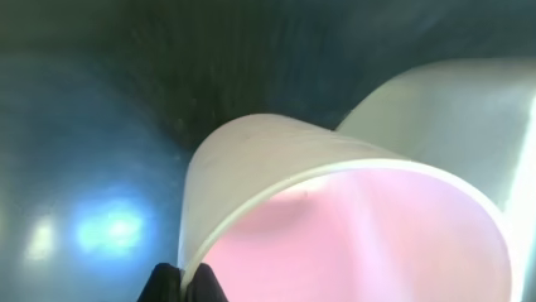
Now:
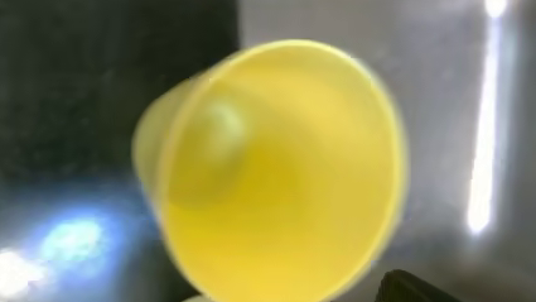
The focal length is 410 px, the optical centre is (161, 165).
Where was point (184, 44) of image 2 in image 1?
hidden
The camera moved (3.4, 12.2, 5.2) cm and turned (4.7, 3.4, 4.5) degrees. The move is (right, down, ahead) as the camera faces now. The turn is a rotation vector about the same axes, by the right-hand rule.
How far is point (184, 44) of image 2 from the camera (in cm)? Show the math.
Same point in image 1: hidden, so can't triangulate
Depth ≈ 19.8 cm
